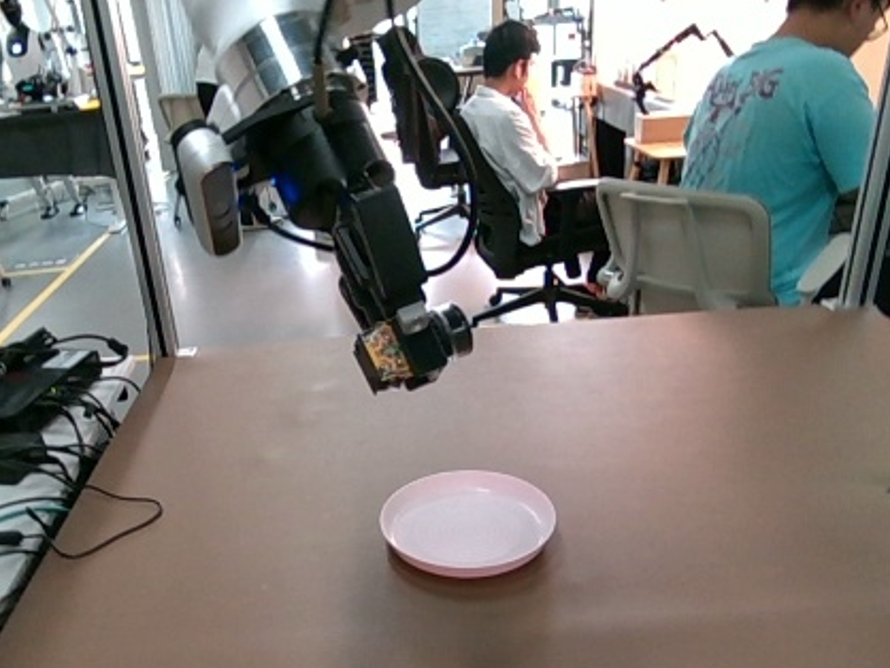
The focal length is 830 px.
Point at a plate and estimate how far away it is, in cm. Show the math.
Pixel: (452, 522)
Endpoints: (382, 524), (554, 524)
Apparent size = 554 - 382 = 172 px
Physical size: about 18.2 cm
Distance = focal length * physical size / apparent size = 830 * 18.2 / 172 = 87.8 cm
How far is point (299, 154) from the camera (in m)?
0.515
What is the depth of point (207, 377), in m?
1.366
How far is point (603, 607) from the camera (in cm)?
76.9
